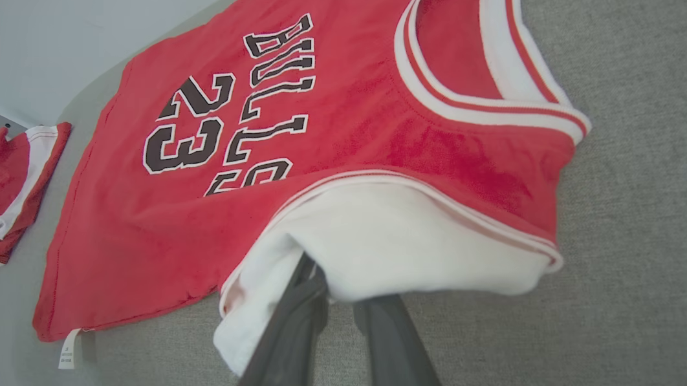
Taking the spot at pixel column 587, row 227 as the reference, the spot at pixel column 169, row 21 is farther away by 18.7 inches.
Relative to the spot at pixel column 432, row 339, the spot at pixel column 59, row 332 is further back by 5.1 inches.
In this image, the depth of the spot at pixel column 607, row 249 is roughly 4.6 inches.
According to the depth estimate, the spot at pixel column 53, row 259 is 11.6 inches from the camera.
